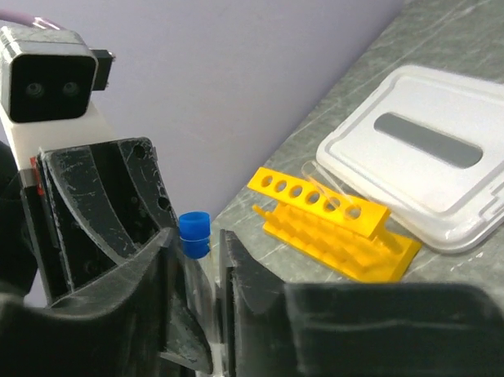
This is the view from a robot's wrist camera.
### Suppose someone stood far beyond both objects, looking straight back toward the camera. Which would be farther from them, the white plastic storage-box lid or the small blue cap at column 194, row 220? Answer in JSON.
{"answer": "the small blue cap"}

### If I drag the white plastic storage-box lid straight away from the small blue cap at column 194, row 220, which way does it move in the image, right or left? Answer in JSON.
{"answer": "right"}

### If a ripple spread out evenly in all directions from the camera, which object would it pass first, the small blue cap at column 194, row 220 or the white plastic storage-box lid? Answer in JSON.
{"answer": "the small blue cap"}

### Does the white plastic storage-box lid fall inside the left half of the frame? Answer in JSON.
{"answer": "no"}

